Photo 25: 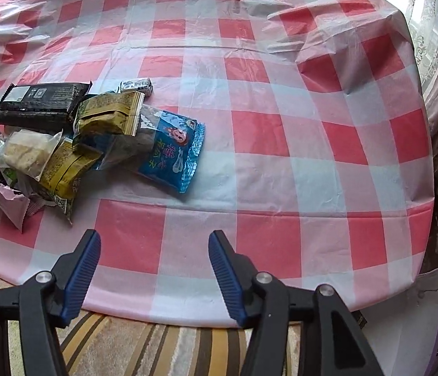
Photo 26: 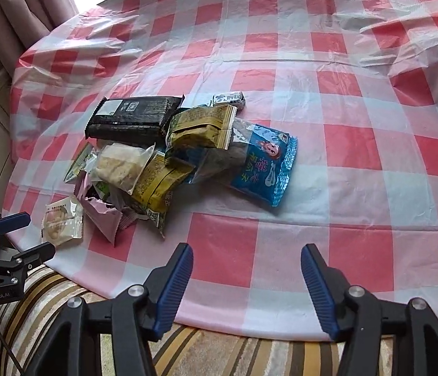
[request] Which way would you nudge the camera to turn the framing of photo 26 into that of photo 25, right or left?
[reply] right
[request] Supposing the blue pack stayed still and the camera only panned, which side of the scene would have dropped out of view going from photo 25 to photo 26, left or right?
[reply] right
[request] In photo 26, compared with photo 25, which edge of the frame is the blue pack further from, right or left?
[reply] left
